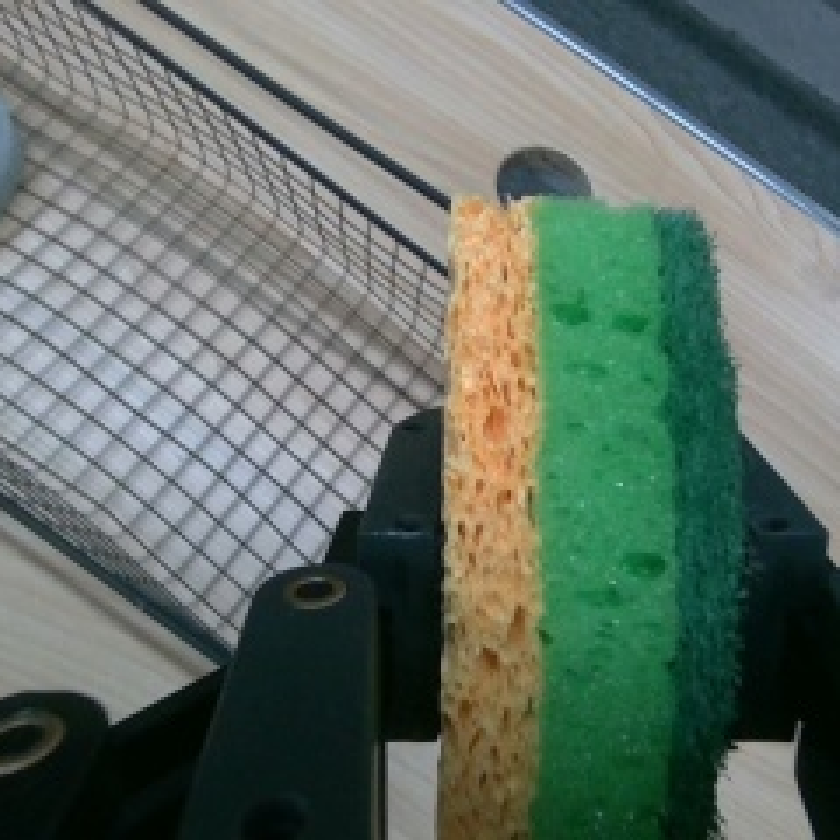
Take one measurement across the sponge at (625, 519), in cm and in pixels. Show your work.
Real size ≈ 2.7 cm
Edge pixels: (447, 516), (741, 521)
Size in the image = √((741 - 447)² + (521 - 516)²) = 294 px
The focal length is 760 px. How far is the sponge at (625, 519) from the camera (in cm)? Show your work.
Depth = focal length · real size / size in the image = 760 · 2.7 / 294 = 7.0 cm
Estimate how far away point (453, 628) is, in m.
0.07
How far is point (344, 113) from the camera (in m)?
0.36
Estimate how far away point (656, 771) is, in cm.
6.5
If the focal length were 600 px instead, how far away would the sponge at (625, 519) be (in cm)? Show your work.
Depth = focal length · real size / size in the image = 600 · 2.7 / 294 = 5.5 cm
